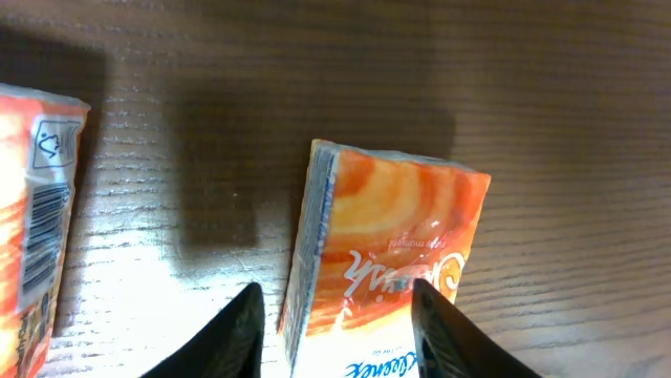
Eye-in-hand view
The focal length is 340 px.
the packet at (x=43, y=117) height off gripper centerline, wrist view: Up 5.5 cm.
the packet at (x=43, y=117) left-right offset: Left 6.0 cm.
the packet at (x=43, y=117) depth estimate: 7.0 cm.
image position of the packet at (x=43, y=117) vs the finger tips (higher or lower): Higher.
